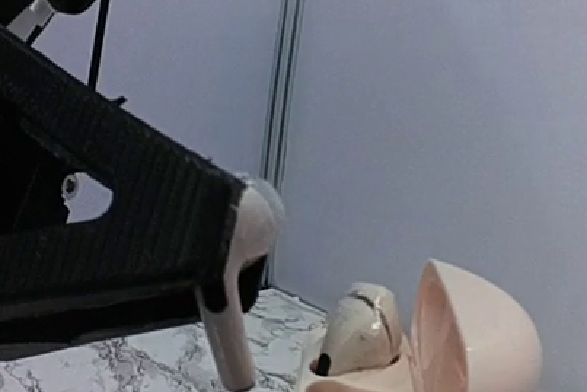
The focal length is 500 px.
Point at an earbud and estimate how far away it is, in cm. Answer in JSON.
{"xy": [363, 340], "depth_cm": 8.3}
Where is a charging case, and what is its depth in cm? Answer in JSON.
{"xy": [459, 385], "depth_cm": 6.5}
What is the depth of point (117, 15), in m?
0.653
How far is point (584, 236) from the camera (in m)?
0.578
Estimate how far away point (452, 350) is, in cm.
7.1
